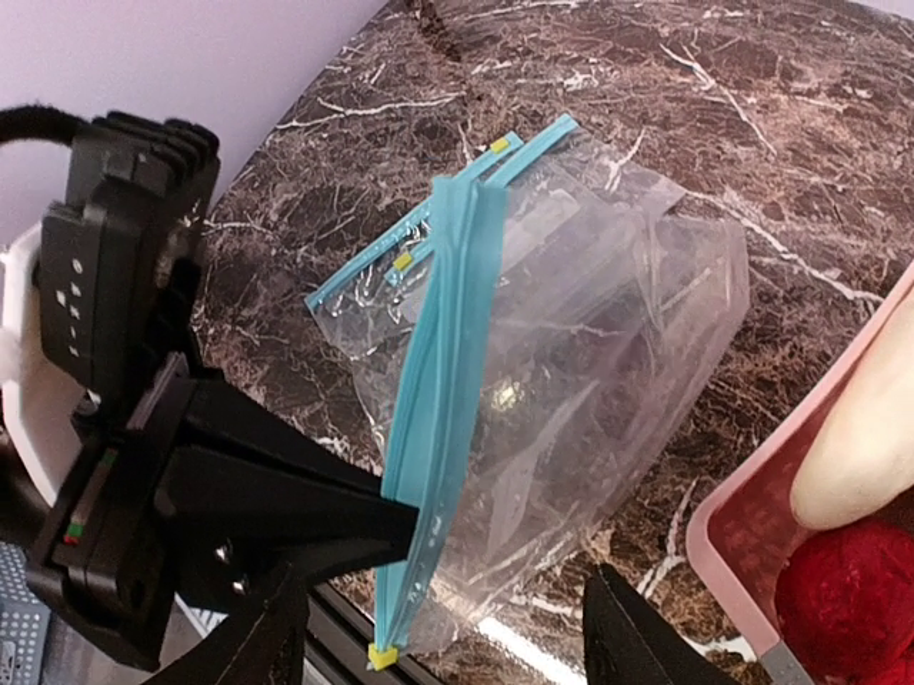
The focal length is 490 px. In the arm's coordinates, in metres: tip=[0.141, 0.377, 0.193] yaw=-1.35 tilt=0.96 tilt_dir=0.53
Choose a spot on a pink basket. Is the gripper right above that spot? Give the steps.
Pink basket: at (744, 531)
Spot straight below the gripper: (580, 568)
Offset right in the image ≈ 0.085 m
Offset up in the image ≈ 0.009 m
Image right, in the arm's axes = (cos(yaw), sin(yaw)) = (cos(-1.35), sin(-1.35)) = (0.219, -0.976)
Image up, in the arm's axes = (-sin(yaw), cos(yaw)) = (0.976, 0.219)
Move = offset right * image right + offset up * image up = 0.085 * (0.219, -0.976) + 0.009 * (0.976, 0.219) = (0.027, -0.081) m
New position = tip + move = (0.141, 0.377) + (0.027, -0.081) = (0.168, 0.296) m
Distance to move = sqrt(0.027^2 + (-0.081)^2) = 0.085 m
Lined up (within 0.02 m)? 0.085 >= 0.02, so no
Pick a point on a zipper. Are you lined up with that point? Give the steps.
Zipper: at (509, 143)
Spot straight below the gripper: (580, 568)
Offset right in the image ≈ -0.019 m
Offset up in the image ≈ 0.326 m
Image right, in the arm's axes = (cos(yaw), sin(yaw)) = (cos(-1.35), sin(-1.35)) = (0.219, -0.976)
Image up, in the arm's axes = (-sin(yaw), cos(yaw)) = (0.976, 0.219)
Move = offset right * image right + offset up * image up = -0.019 * (0.219, -0.976) + 0.326 * (0.976, 0.219) = (0.314, 0.090) m
New position = tip + move = (0.141, 0.377) + (0.314, 0.090) = (0.455, 0.467) m
Distance to move = sqrt(0.314^2 + 0.090^2) = 0.327 m
Lined up (within 0.02 m)? 0.327 >= 0.02, so no
